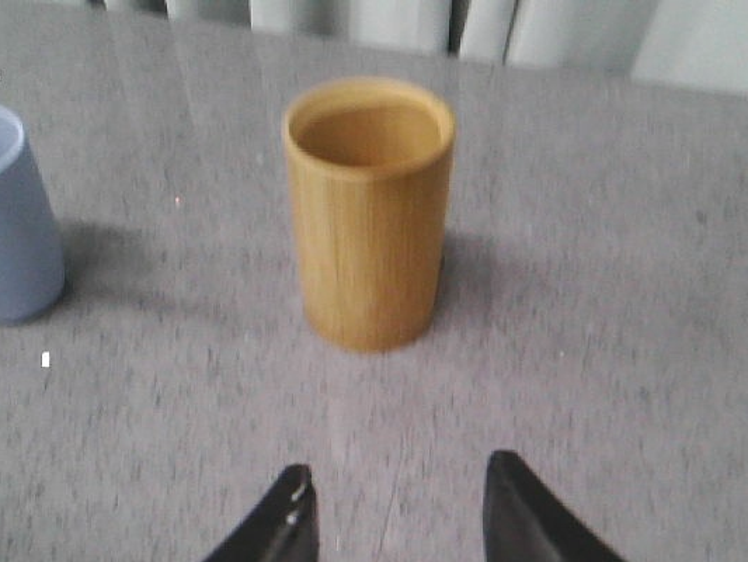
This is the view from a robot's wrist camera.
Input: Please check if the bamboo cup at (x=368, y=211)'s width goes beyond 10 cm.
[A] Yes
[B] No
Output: [B] No
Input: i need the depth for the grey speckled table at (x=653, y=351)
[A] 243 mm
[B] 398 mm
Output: [B] 398 mm
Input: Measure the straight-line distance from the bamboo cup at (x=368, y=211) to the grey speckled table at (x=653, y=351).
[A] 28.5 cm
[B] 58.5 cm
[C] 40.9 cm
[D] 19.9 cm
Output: [D] 19.9 cm
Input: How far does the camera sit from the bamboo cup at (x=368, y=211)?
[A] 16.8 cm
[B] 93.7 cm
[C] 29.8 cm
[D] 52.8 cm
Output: [C] 29.8 cm
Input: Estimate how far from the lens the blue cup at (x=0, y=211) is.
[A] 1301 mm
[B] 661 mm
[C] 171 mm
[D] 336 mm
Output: [D] 336 mm
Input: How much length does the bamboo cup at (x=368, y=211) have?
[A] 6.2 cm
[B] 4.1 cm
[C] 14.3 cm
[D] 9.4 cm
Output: [C] 14.3 cm
